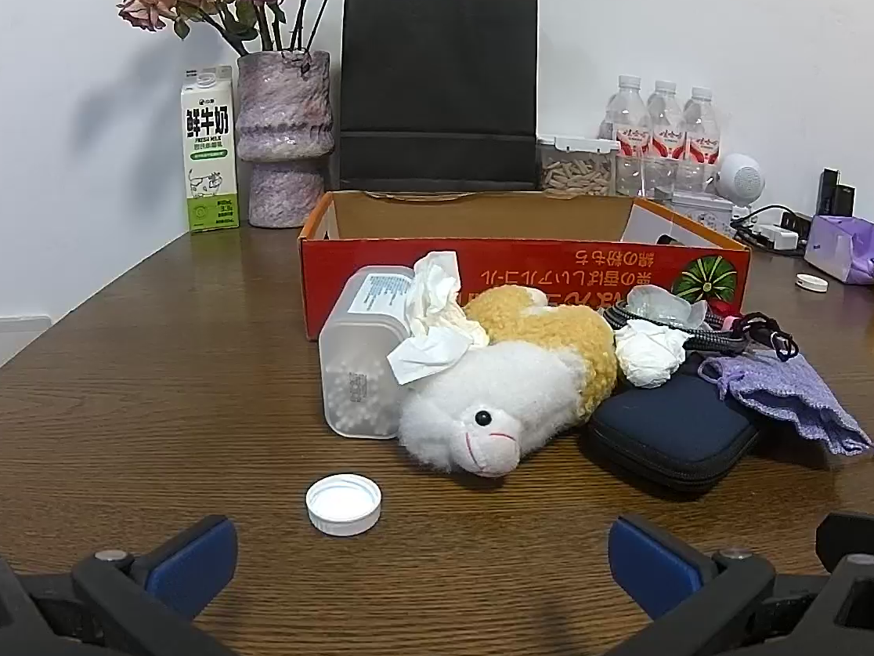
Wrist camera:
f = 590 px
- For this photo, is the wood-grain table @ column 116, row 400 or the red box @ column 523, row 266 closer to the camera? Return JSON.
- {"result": "wood-grain table"}
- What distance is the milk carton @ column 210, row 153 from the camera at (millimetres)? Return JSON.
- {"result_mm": 729}
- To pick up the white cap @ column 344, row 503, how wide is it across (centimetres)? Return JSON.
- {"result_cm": 3.0}
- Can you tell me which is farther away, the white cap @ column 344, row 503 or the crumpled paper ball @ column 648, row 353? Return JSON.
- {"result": "crumpled paper ball"}
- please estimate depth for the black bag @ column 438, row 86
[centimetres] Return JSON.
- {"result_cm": 68.9}
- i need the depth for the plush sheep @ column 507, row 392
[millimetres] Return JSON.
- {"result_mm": 249}
